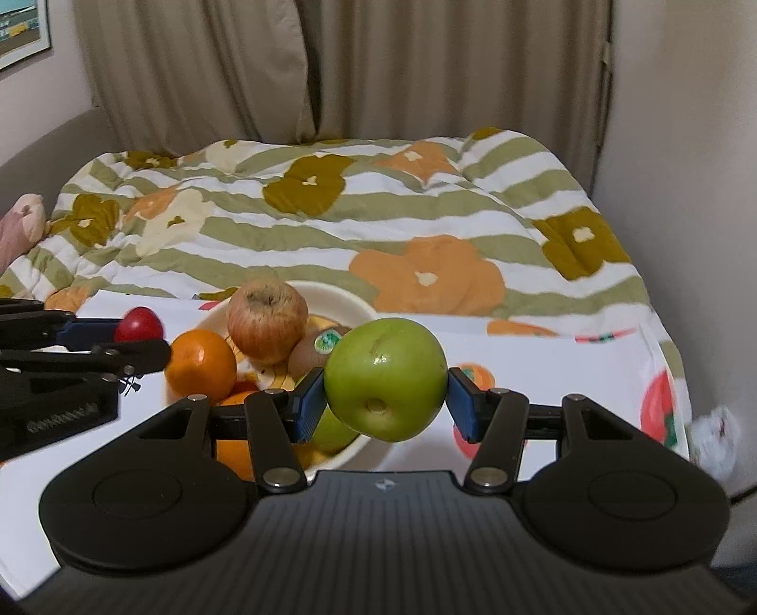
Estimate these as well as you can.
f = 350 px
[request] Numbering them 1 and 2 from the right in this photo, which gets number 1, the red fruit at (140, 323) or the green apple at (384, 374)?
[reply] The green apple.
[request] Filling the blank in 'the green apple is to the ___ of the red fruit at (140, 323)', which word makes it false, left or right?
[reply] Left.
